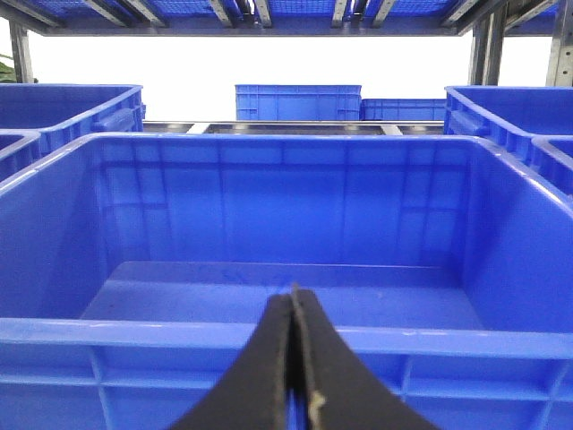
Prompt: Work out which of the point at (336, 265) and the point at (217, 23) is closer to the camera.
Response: The point at (336, 265).

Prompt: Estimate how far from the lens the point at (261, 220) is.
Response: 511mm.

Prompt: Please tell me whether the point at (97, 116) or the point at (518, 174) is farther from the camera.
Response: The point at (97, 116).

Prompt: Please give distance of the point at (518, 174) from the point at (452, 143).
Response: 99mm.

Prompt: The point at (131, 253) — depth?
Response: 534mm.

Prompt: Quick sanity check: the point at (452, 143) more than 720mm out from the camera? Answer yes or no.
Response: No.

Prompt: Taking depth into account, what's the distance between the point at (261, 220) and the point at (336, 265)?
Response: 106mm.

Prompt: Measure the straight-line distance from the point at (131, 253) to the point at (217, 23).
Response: 1814mm.

